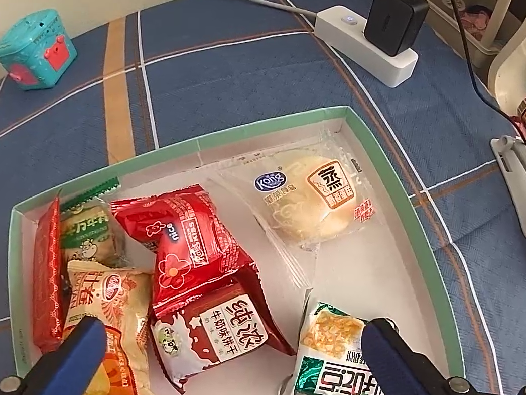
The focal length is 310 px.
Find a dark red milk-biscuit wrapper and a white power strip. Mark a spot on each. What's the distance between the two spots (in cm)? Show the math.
Dark red milk-biscuit wrapper: pixel (210, 317), depth ≈ 17.2 cm
White power strip: pixel (341, 27), depth ≈ 25.9 cm
Offset in the image plane ≈ 29.1 cm
Depth offset = 25.9 - 17.2 = 8.7 cm
Distance = √(offset in the image plane² + depth offset²) = √(29.1² + 8.7²) = 30.4 cm
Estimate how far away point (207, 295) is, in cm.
17.8
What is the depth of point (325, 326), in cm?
16.4
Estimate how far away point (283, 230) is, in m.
0.169
